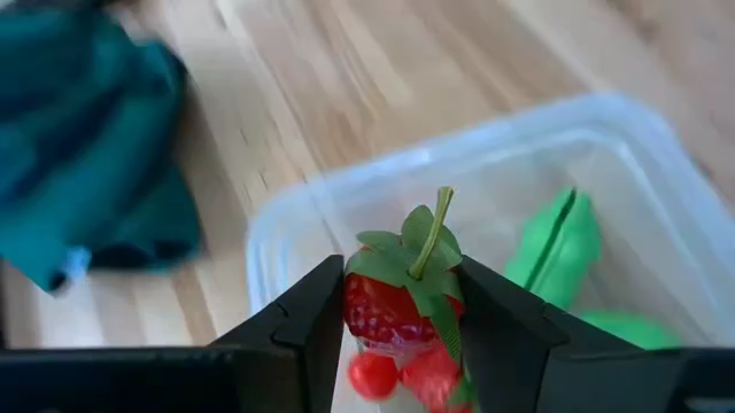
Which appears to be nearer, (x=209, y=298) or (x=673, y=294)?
(x=673, y=294)

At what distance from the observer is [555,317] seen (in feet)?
0.226

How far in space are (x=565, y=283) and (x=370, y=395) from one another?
0.329ft

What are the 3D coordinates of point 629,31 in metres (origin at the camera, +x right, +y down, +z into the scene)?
(0.159, -0.110, 0.225)

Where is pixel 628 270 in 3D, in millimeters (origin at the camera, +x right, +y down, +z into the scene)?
(128, 30, 182)

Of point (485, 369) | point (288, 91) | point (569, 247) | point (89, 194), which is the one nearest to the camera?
point (485, 369)

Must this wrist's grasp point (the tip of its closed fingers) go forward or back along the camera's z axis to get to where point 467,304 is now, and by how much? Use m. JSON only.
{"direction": "back", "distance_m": 0.021}

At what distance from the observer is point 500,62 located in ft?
0.778

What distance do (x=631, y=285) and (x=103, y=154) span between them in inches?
11.84

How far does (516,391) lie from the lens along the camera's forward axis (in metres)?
0.069

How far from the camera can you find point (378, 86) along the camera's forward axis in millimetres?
251

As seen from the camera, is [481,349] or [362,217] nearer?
[481,349]

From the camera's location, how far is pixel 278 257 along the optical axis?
0.225 meters

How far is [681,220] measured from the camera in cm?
18.4

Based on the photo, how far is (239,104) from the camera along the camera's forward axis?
27.2cm

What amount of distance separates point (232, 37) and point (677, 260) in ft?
1.083

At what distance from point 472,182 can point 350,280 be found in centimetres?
14.2

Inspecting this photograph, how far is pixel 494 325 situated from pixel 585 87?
200 mm

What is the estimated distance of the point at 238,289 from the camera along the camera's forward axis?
8.83 inches

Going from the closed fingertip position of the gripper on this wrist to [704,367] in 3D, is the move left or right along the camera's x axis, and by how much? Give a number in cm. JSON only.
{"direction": "right", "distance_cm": 2.2}

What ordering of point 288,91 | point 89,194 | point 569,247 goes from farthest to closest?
1. point 288,91
2. point 89,194
3. point 569,247

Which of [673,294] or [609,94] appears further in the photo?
[609,94]

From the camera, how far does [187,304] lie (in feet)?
0.748

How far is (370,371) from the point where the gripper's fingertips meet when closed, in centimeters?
8.1

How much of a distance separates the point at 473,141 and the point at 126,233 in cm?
20.8

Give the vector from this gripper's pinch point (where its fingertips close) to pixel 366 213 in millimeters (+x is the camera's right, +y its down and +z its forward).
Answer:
(-12, -17, 113)

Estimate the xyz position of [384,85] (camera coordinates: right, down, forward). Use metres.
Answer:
(0.009, -0.084, 0.250)
